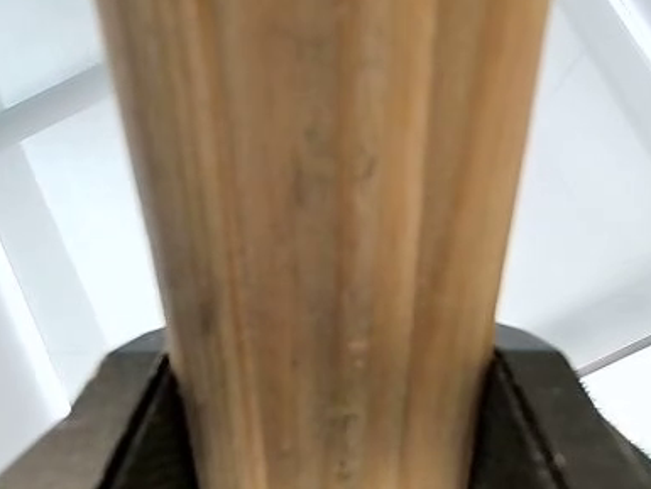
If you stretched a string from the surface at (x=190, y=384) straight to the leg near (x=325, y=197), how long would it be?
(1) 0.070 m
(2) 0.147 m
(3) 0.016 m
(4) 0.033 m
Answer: 4
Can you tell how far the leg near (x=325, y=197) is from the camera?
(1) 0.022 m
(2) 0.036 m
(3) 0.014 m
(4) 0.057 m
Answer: 4
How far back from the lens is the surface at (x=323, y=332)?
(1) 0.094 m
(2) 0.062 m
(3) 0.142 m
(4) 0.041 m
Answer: 2
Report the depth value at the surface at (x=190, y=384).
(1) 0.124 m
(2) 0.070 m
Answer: 2
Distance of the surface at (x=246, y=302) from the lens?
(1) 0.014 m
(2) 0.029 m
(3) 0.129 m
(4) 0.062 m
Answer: 4
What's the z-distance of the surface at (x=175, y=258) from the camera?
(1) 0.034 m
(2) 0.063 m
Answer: 2
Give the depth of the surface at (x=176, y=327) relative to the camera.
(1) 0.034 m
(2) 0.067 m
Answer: 2
